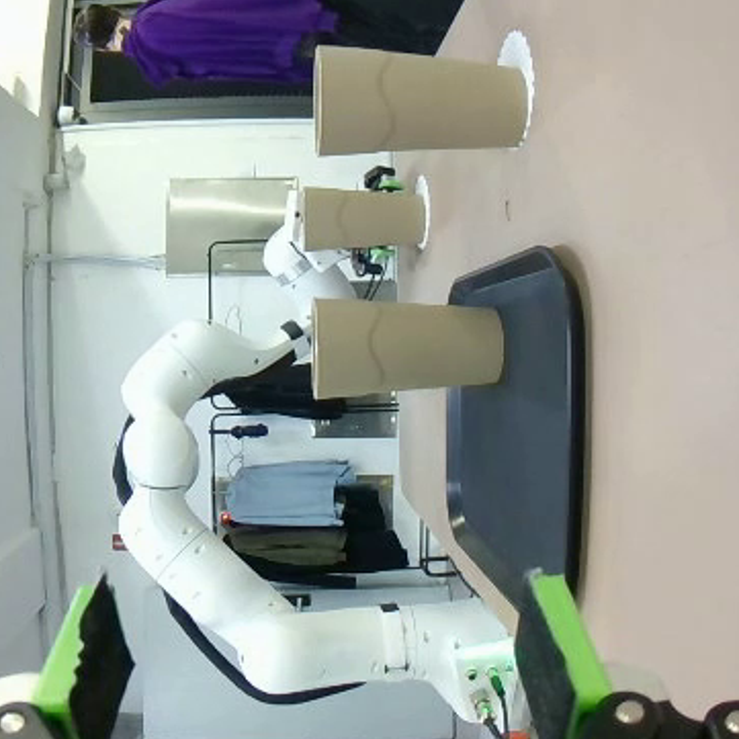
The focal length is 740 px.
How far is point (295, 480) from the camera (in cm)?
414.0
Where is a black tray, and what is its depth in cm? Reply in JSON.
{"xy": [516, 428], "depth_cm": 56.6}
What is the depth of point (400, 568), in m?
4.02
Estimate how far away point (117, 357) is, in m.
4.27
